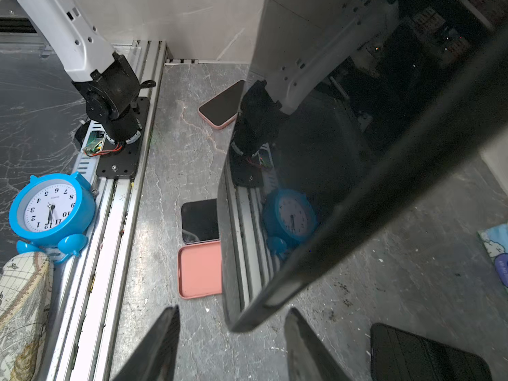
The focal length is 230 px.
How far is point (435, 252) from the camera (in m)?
0.388
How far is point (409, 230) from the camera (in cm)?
40.6
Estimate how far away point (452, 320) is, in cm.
34.1
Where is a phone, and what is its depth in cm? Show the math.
Pixel: (415, 363)
Edges: (371, 357), (480, 357)
Size in the image = 480 − 371 = 109 px
Physical size ≈ 15.1 cm
Depth = focal length × physical size / size in the image = 230 × 15.1 / 109 = 31.9 cm
